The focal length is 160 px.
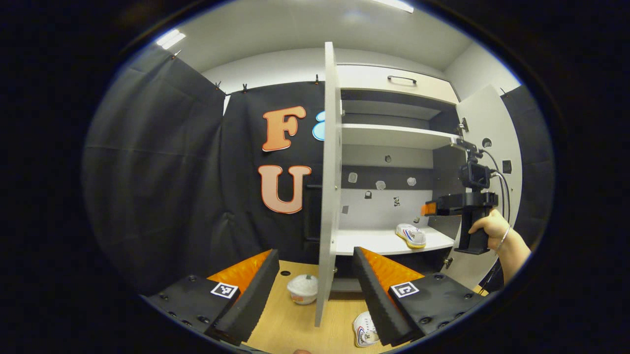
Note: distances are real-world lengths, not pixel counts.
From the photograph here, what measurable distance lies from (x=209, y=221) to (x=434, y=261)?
3.962 feet

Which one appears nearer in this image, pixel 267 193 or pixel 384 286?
pixel 384 286

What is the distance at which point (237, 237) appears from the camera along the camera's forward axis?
86.8 cm

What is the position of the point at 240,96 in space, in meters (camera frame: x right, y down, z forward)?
(-0.537, -0.678, 0.901)

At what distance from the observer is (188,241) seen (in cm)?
57.4

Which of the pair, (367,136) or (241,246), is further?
(241,246)

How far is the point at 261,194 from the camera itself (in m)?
0.940

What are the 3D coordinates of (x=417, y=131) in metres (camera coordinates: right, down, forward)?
(0.341, -0.181, 0.425)

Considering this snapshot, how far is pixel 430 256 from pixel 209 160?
1.331m

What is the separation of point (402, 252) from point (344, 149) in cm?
52.6

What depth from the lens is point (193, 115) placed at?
63.6 cm

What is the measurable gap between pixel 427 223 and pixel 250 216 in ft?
3.452

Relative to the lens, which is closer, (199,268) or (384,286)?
(384,286)

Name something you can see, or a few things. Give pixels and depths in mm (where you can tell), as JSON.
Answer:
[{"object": "small white cup", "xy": [302, 289], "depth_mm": 454}, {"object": "wood floor", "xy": [295, 324]}]

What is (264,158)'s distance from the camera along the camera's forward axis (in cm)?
92.7

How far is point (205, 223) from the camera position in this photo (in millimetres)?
703

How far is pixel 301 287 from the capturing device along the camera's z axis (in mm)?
460

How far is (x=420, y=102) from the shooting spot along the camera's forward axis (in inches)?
17.04
